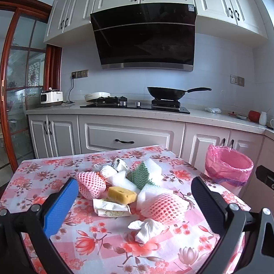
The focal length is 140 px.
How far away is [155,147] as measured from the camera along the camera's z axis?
786mm

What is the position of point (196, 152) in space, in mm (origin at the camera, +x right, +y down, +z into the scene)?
(368, 97, 787)

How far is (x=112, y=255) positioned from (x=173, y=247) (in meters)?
0.133

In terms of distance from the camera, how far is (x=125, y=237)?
0.816 feet

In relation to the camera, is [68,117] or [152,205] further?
[68,117]

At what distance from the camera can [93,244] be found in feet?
0.720

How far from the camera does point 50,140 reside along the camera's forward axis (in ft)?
3.577

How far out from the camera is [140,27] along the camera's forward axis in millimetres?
869

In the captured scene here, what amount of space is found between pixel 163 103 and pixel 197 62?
0.635 m

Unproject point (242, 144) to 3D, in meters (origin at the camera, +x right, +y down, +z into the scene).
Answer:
(0.680, 0.047, 0.684)

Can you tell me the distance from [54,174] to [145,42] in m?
1.169

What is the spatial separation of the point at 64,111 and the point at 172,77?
3.315ft

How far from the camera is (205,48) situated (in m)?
1.013

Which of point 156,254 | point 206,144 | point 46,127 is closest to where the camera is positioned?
point 156,254

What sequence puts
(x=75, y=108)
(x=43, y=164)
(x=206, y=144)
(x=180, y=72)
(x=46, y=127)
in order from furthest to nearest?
1. (x=180, y=72)
2. (x=46, y=127)
3. (x=75, y=108)
4. (x=206, y=144)
5. (x=43, y=164)

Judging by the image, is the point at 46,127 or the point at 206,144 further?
the point at 46,127

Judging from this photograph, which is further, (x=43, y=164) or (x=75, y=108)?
(x=75, y=108)

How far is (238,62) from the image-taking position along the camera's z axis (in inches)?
37.46

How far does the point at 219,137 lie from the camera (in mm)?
719

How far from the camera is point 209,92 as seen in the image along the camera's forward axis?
1141 mm

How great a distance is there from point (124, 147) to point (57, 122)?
0.618m

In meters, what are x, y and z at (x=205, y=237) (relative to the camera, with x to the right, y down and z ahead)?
(0.168, 0.244, 0.233)

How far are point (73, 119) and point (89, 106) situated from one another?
0.519 feet
